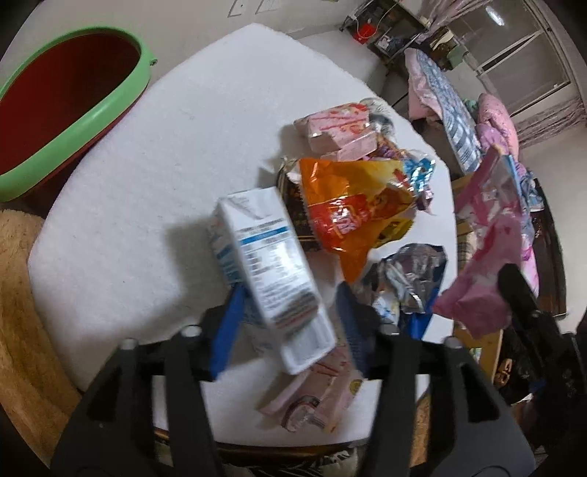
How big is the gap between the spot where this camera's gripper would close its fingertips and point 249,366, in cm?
7.5

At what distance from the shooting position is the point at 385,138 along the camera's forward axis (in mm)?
246

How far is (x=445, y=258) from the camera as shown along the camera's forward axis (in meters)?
0.177

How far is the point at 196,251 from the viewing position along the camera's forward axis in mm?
151

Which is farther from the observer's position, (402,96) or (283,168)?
(402,96)

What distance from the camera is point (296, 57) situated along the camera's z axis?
0.280 meters

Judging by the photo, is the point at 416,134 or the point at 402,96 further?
the point at 402,96

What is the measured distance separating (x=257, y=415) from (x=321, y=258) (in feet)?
0.492

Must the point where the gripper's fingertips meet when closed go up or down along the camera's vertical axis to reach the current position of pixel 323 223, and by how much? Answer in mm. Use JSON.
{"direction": "up", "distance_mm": 41}

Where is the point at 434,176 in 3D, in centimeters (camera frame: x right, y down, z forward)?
(29.5, -11.3, 39.1)

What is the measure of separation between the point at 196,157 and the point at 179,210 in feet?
0.160

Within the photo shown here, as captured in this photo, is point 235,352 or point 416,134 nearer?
point 235,352

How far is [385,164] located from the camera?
0.174 meters

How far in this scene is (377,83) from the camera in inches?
58.20

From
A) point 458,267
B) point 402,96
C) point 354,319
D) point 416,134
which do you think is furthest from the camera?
point 402,96

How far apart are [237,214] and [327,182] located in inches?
3.30

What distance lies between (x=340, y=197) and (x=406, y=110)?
800 mm

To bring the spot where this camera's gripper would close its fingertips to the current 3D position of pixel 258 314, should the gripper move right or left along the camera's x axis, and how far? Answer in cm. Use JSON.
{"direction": "left", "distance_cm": 1.9}

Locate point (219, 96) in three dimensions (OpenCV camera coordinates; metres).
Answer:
(-0.076, -0.140, 0.196)

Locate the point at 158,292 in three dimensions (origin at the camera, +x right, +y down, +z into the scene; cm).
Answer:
(-9.1, 4.2, 13.0)

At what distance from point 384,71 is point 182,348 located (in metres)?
2.524

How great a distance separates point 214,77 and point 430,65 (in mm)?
1718

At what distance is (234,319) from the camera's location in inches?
3.68

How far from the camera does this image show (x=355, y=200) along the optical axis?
0.569 feet

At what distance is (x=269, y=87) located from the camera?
0.761ft

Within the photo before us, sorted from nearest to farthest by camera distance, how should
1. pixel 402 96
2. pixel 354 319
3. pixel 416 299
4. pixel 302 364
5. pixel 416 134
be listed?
pixel 354 319 → pixel 302 364 → pixel 416 299 → pixel 416 134 → pixel 402 96

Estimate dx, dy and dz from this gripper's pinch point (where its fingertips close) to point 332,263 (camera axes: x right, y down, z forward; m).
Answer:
(0.037, -0.005, 0.074)
